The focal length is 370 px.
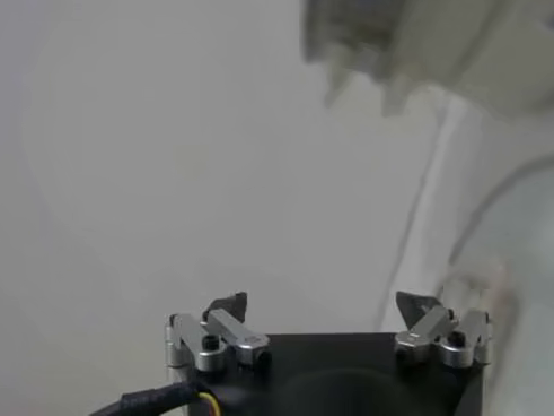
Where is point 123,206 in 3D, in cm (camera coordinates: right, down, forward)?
(-28.3, -0.3, 70.6)

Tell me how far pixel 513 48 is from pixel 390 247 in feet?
1.48

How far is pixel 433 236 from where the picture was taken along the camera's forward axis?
50.7 cm

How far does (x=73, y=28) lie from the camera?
665 mm

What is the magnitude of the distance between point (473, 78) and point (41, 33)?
2.336 ft

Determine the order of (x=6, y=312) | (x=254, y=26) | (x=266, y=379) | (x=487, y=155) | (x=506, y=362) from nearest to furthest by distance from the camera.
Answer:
(x=266, y=379) < (x=506, y=362) < (x=487, y=155) < (x=254, y=26) < (x=6, y=312)

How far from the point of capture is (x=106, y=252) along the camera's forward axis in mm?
722

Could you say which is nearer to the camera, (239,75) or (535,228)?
(535,228)

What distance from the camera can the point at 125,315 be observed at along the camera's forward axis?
0.74 meters

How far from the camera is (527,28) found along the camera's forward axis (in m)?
0.23

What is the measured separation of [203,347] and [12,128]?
2.392ft

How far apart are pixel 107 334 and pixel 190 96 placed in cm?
48.3

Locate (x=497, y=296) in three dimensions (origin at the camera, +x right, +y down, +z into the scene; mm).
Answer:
(165, 66, 265)

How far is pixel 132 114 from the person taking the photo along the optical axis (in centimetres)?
68.1

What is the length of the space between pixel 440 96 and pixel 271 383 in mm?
611

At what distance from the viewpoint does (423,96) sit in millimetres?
621

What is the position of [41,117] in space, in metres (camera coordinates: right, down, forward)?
(-0.422, -0.163, 0.692)

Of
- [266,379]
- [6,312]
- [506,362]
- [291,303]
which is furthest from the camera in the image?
[6,312]

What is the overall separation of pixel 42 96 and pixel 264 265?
1.633 ft

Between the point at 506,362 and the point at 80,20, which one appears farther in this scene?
the point at 80,20

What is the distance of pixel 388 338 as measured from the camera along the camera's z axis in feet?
0.57

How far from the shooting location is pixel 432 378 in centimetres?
14.0
